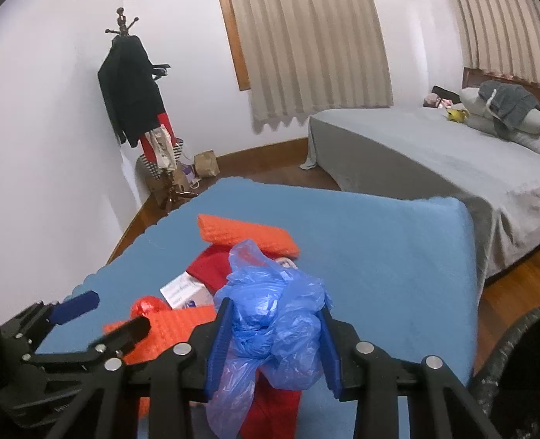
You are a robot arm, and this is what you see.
I need to know: is pixel column 250, row 168 over 3.9 meters from the camera? Reply YES or NO. NO
For this image, determine the depth of pixel column 230, row 323. Use meters. Answer in a sentence. Along the camera's viewing axis, pixel column 230, row 323 is 0.100 meters out.
distance camera pixel column 141, row 275
Use meters. Answer in a sentence. In this image, the depth of pixel column 141, row 275 is roughly 0.357 meters.
Can you tell how far pixel column 95, row 271 is from the camera, in meters? Answer in a sentence. The camera depth at pixel column 95, row 271 is 0.991 meters.
